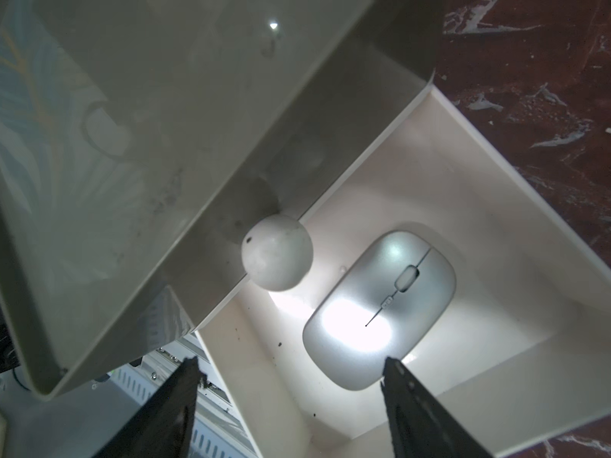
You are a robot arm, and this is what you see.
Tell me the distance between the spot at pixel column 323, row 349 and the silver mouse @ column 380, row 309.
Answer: 0.050m
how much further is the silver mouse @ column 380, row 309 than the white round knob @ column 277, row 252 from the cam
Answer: 0.092m
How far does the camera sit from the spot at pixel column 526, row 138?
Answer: 0.227m
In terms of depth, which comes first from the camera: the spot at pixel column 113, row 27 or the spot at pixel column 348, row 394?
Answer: the spot at pixel column 113, row 27
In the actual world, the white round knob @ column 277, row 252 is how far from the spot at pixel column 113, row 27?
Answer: 0.086m
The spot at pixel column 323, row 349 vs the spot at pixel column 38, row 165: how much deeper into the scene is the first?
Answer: 0.101m
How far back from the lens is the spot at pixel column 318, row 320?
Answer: 0.191m
